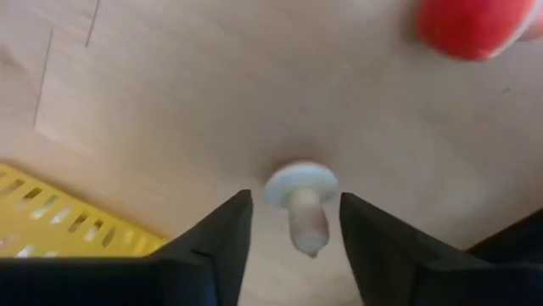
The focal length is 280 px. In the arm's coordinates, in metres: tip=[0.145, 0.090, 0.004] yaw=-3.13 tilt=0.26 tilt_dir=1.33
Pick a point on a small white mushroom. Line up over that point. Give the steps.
Small white mushroom: at (302, 201)
Going straight down, the gripper lands at: (300, 202)
Gap right in the picture ≈ 0.000 m
Gap up in the picture ≈ 0.005 m
Picture right, in the arm's axes = (cos(yaw), sin(yaw)) = (cos(-3.13), sin(-3.13)) = (-1.000, -0.012)
Picture up, in the arm's axes = (-sin(yaw), cos(yaw)) = (0.012, -1.000)
Move = gap right × picture right + gap up × picture up = 0.000 × (-1.000, -0.012) + 0.005 × (0.012, -1.000) = (0.000, -0.005) m
New position = tip + move = (0.145, 0.090) + (0.000, -0.005) = (0.145, 0.085) m
Distance to move = √(0.000² + (-0.005)²) = 0.005 m
Lined up to begin with (within 0.02 m)? 0.005 < 0.02, so yes
